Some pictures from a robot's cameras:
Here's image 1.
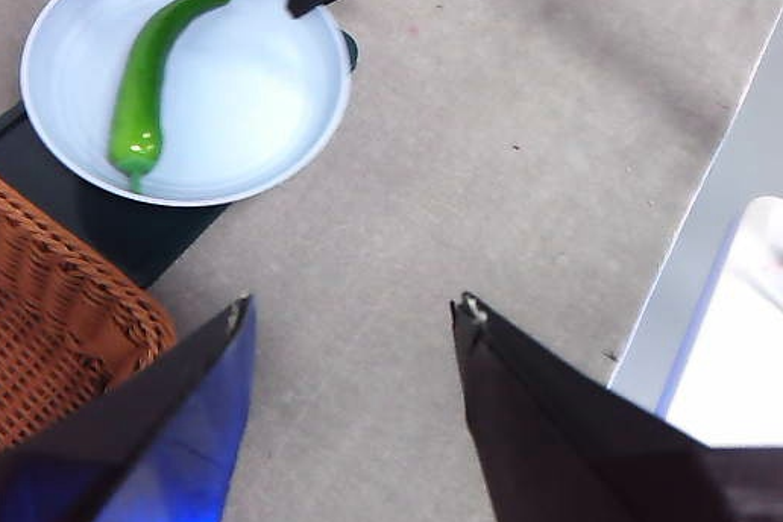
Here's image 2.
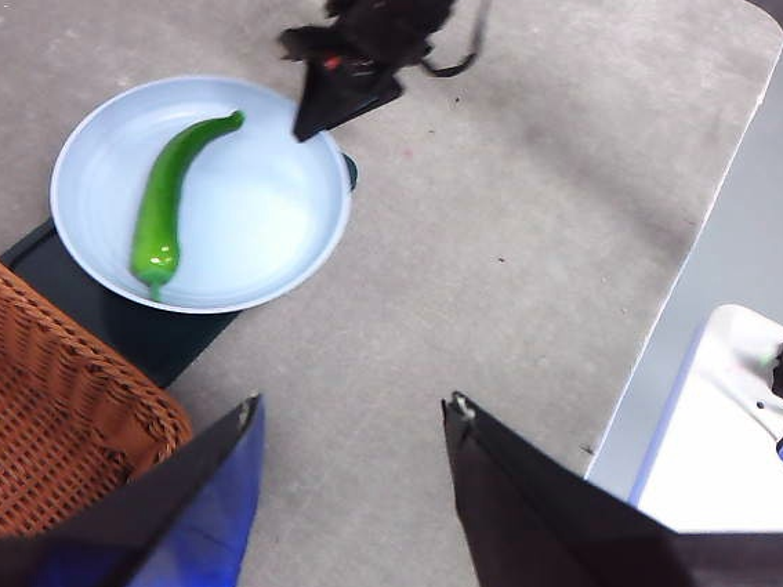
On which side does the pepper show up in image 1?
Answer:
left
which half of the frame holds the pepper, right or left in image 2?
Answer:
left
